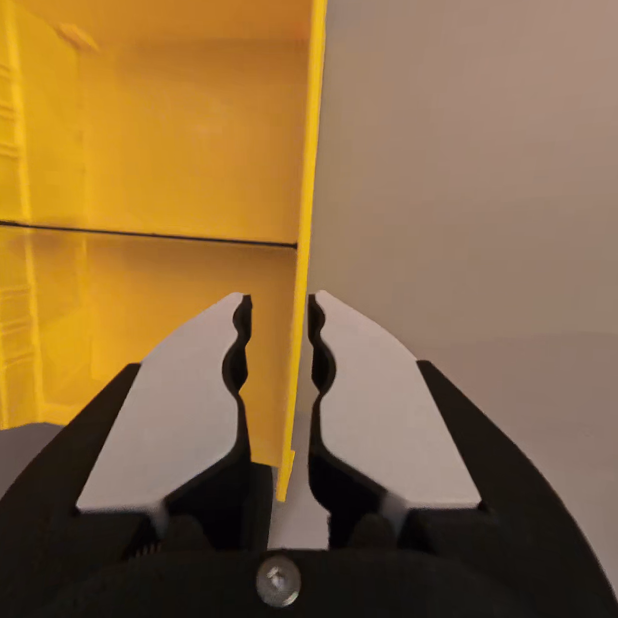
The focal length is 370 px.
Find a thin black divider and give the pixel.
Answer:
(137, 234)

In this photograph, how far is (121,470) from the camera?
2.59 inches

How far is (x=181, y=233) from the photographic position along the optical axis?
0.930ft

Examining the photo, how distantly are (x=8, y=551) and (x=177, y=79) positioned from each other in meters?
0.296

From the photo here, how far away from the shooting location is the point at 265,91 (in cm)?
26.1

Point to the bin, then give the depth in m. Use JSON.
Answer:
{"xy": [176, 115], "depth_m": 0.270}

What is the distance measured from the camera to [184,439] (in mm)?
72

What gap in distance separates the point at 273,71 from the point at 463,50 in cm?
12.0

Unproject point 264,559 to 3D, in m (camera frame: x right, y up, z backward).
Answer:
(-0.007, -0.035, -0.051)

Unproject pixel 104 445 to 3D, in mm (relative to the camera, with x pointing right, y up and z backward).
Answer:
(-41, -27, -70)

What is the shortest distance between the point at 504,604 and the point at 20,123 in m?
0.325

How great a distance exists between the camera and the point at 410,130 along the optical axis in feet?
0.834

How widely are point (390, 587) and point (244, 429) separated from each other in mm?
38

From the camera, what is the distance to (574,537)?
61 mm

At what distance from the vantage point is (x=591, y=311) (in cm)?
25.8

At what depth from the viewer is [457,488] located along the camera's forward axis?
0.219ft
